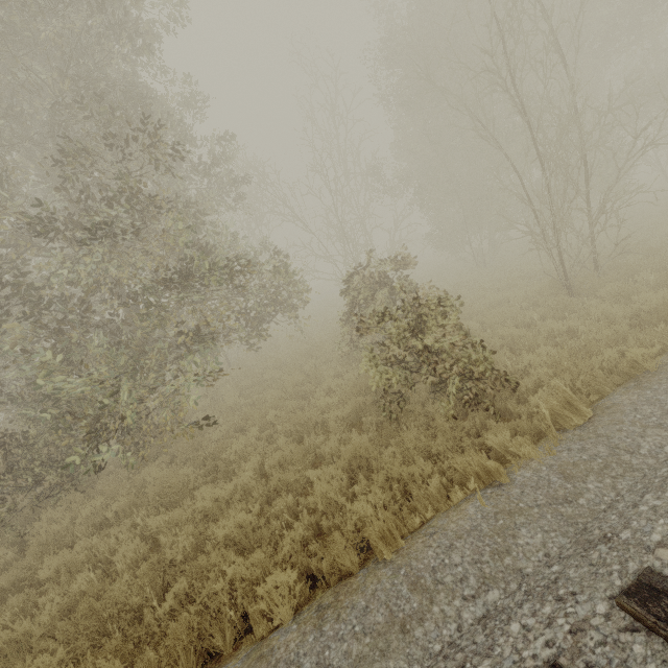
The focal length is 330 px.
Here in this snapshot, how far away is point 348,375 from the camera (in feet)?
31.5

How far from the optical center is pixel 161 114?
9344 millimetres

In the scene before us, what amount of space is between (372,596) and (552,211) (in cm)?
971

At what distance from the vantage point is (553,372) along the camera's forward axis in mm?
6000

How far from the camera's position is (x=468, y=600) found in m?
2.81

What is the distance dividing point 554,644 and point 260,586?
3089 millimetres

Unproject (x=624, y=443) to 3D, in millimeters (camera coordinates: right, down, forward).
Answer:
(3277, 1230, 3766)

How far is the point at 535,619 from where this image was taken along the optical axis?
242cm

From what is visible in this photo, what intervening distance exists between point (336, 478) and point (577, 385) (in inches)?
160

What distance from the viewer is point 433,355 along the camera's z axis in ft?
19.9

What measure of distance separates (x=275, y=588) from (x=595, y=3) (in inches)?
963

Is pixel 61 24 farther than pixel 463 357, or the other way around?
pixel 61 24

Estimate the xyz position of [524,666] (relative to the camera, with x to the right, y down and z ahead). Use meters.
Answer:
(1.25, 2.18, 2.19)

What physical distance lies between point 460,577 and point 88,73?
11392mm

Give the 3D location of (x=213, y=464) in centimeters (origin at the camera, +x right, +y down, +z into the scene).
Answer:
(-260, 283, 721)

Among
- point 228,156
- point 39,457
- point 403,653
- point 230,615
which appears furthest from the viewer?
point 228,156

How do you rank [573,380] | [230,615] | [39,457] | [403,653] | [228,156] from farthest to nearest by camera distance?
[228,156], [39,457], [573,380], [230,615], [403,653]

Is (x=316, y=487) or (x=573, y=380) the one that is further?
(x=573, y=380)

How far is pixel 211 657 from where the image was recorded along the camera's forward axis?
12.1ft

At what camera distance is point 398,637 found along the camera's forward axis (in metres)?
2.73

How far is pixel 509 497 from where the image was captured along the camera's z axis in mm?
3637

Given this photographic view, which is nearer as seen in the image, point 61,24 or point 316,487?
point 316,487

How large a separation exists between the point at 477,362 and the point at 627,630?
353 centimetres
